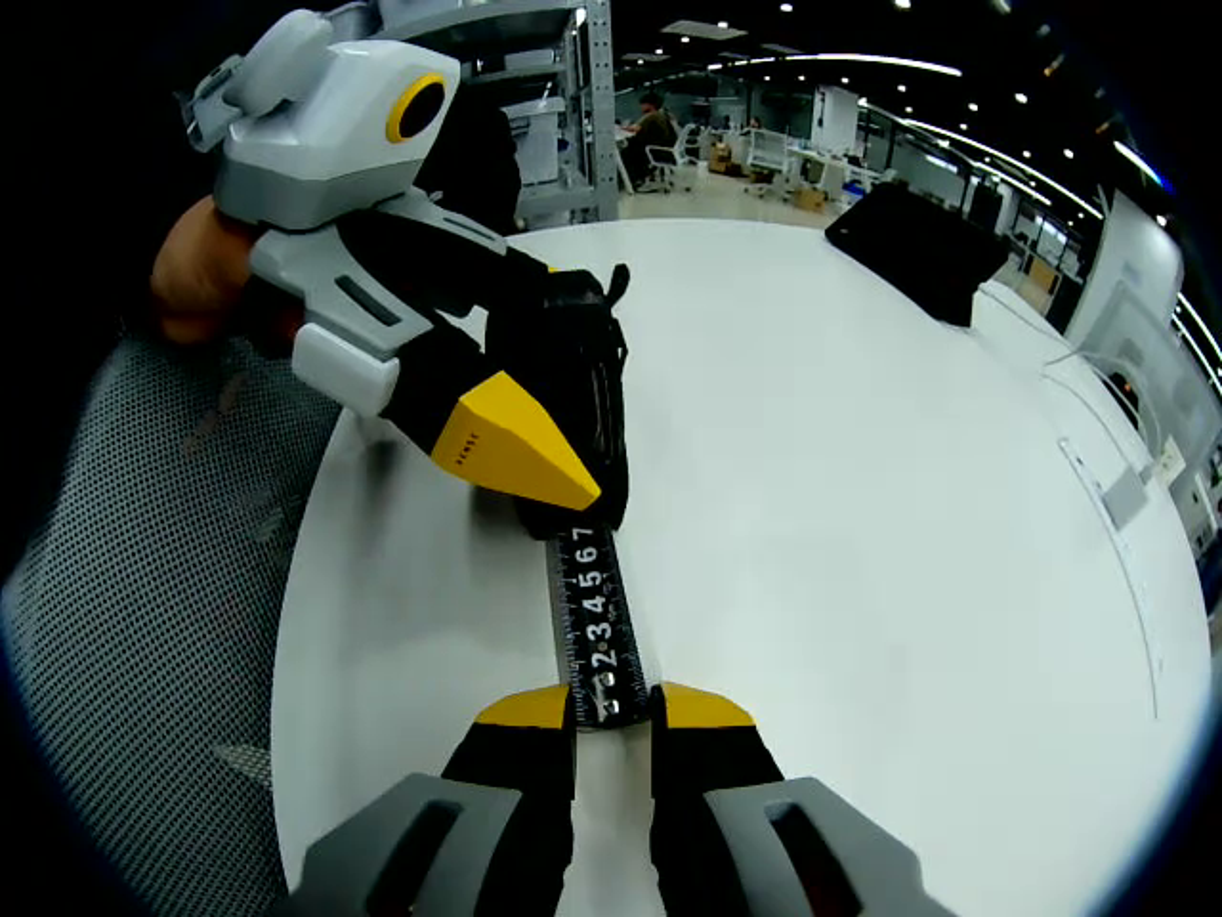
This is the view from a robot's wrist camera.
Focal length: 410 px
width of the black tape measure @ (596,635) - 2.3 centimetres
